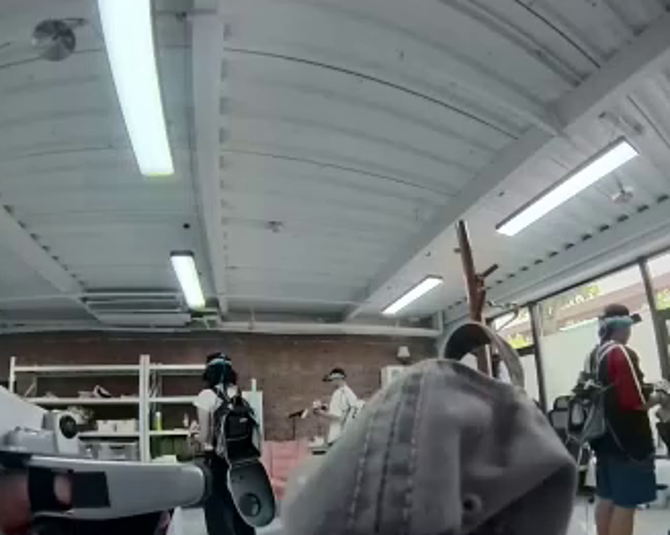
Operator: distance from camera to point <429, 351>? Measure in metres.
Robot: 5.394 metres.
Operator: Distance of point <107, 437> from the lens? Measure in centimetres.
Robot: 305.9 centimetres.
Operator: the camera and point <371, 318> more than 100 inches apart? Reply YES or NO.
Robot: YES.
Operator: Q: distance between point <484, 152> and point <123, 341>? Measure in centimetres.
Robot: 511.5 centimetres.
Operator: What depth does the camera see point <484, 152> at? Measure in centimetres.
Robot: 221.4 centimetres.
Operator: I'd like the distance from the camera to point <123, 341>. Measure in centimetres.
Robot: 421.5 centimetres.
